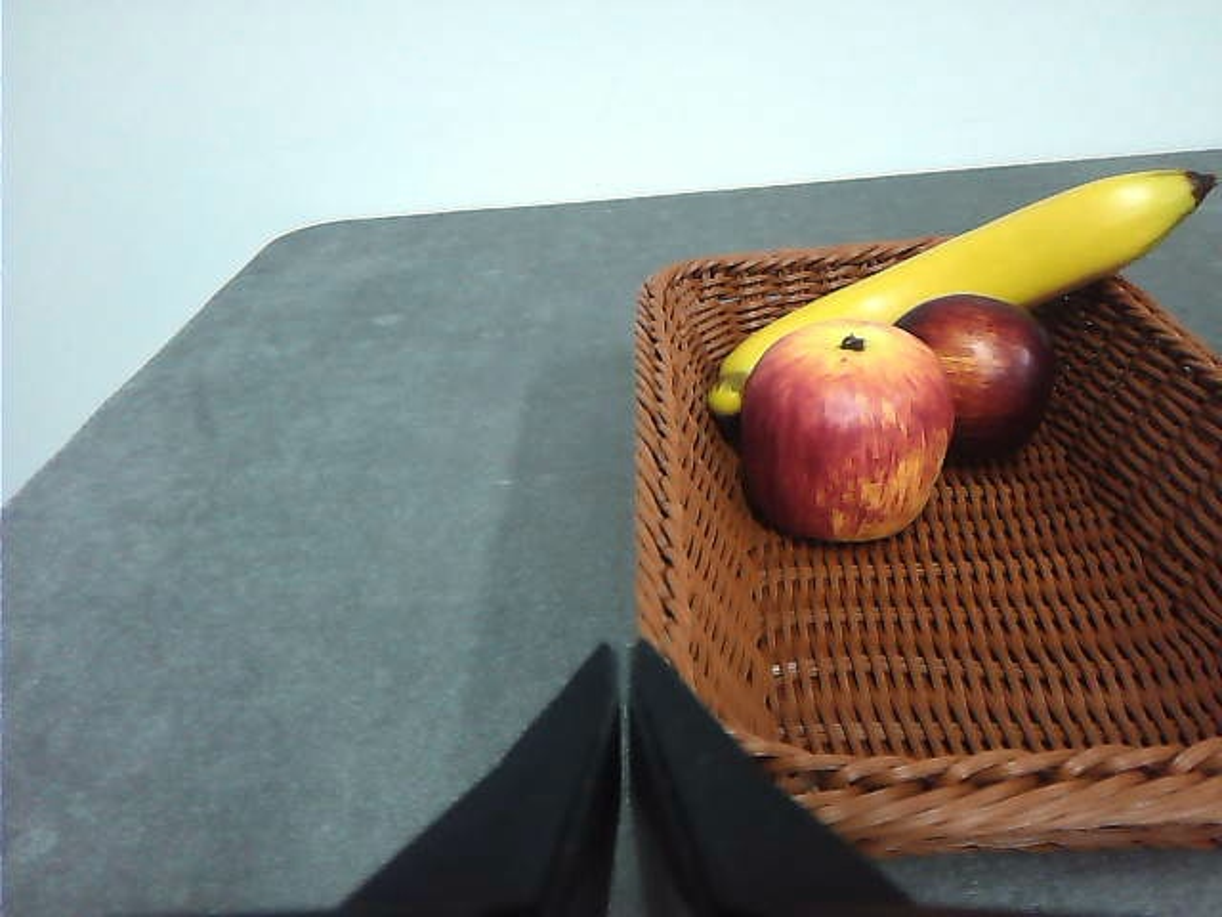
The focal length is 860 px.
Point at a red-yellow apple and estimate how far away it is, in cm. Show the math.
Pixel: (846, 400)
Opposite edges: (847, 321), (847, 539)
Apparent size = 539 − 321 = 218 px
Actual size ≈ 7.3 cm
Depth = focal length × actual size ÷ apparent size = 860 × 7.3 ÷ 218 = 28.8 cm
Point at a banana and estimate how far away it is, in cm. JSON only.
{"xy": [1075, 237], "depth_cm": 32.7}
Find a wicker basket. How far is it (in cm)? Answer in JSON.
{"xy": [995, 677], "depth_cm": 25.4}
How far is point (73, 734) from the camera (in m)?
0.27
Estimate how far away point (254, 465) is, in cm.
39.7
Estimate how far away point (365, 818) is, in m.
0.24
